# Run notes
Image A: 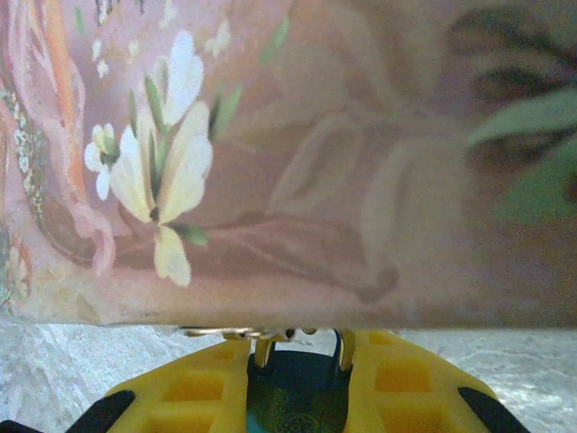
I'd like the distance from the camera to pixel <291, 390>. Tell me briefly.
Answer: Measured from the camera, pixel <291, 390> is 6.7cm away.
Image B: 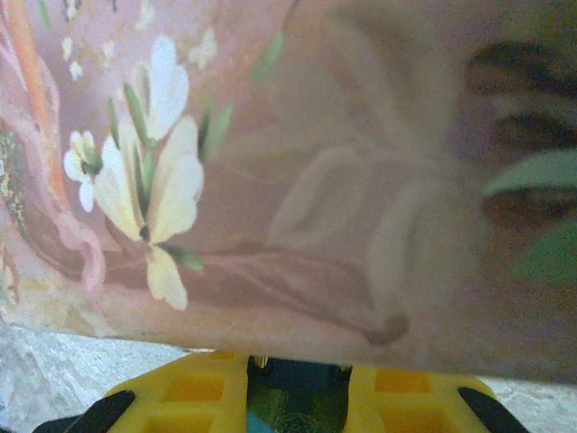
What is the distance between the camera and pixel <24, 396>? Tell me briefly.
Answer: Relative to the camera, pixel <24, 396> sits at a depth of 39.5cm.
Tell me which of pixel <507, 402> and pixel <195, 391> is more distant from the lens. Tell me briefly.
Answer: Of pixel <507, 402> and pixel <195, 391>, the one farther from the camera is pixel <507, 402>.
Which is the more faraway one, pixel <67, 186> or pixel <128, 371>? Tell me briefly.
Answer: Depth comparison of pixel <67, 186> and pixel <128, 371>: the farther is pixel <128, 371>.
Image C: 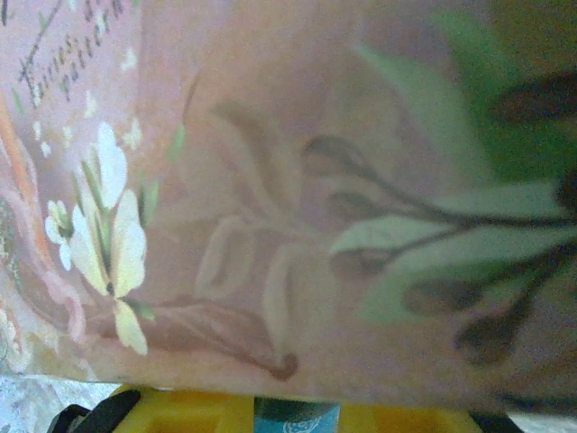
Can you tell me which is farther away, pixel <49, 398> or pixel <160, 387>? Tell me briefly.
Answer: For pixel <49, 398> versus pixel <160, 387>, the deeper object is pixel <49, 398>.
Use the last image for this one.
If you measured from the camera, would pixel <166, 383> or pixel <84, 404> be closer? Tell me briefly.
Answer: Between pixel <166, 383> and pixel <84, 404>, the one that comes first in depth is pixel <166, 383>.
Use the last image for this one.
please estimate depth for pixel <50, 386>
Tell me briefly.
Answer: The camera sees pixel <50, 386> at a depth of 37.8cm.
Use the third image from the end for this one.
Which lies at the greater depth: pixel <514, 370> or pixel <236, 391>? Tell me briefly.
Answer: Of the two, pixel <514, 370> and pixel <236, 391>, the farther is pixel <514, 370>.
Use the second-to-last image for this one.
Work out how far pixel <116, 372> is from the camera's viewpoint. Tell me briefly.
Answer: The estimated depth of pixel <116, 372> from the camera is 25.2cm.
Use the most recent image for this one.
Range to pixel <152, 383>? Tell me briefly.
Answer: Looking through the camera, pixel <152, 383> is about 6.3cm away.
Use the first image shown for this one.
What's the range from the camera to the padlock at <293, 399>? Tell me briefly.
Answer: The padlock at <293, 399> is at a depth of 6.6cm.
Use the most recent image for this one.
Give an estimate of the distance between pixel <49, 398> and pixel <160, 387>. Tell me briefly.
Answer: A string stretched from pixel <49, 398> to pixel <160, 387> would measure 44.5cm.
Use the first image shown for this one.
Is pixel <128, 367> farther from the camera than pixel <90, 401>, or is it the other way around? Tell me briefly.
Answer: Between pixel <90, 401> and pixel <128, 367>, the one that lies farther from the camera is pixel <90, 401>.
